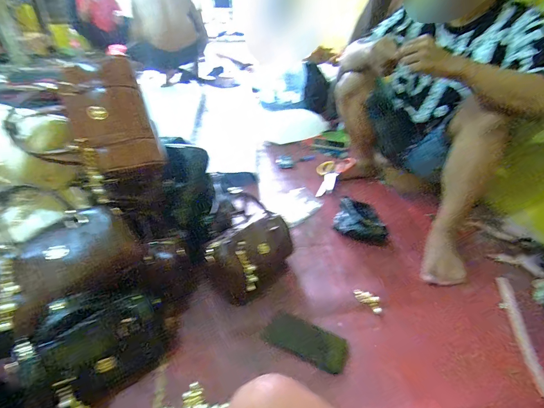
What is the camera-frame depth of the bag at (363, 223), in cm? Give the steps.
Edge pixels: (334, 216), (388, 235)
Physical size across the line of sight ~ 17.5 cm
Apparent size = sqrt((388 - 334)**2 + (235 - 216)**2) = 57 px
Focal length ~ 300 px
Depth = focal length * physical size / apparent size = 300 * 17.5 / 57 = 92.1 cm
